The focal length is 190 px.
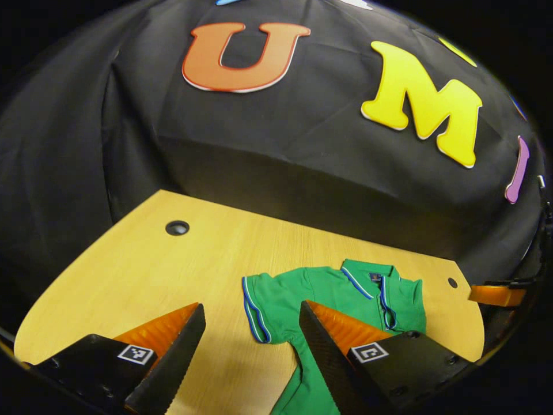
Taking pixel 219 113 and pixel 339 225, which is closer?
pixel 219 113

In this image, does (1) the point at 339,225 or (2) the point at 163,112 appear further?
(1) the point at 339,225

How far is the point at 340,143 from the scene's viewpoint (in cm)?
30.1

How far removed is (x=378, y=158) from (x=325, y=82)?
183 millimetres

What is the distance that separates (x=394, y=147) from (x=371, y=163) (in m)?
0.067

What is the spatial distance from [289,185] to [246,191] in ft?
0.280

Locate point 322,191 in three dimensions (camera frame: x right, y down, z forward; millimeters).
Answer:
(91, -35, 352)

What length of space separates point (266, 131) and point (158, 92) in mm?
240

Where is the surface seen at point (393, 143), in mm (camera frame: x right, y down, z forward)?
(231, -137, 286)

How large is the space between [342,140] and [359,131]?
0.041 m

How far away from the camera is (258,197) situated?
37.0 cm

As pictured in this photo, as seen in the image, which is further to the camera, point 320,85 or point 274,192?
point 274,192

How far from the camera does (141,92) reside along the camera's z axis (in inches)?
8.73

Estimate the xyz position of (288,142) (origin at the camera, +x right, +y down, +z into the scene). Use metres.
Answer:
(0.024, -0.129, 0.306)

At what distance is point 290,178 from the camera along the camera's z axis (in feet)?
1.124

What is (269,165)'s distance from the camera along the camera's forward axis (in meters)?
0.329

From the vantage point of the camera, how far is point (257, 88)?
258 millimetres

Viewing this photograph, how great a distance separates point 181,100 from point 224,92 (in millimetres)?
88

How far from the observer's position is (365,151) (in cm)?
30.3

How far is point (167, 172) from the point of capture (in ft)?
1.117

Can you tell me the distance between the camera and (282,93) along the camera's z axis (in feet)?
0.857
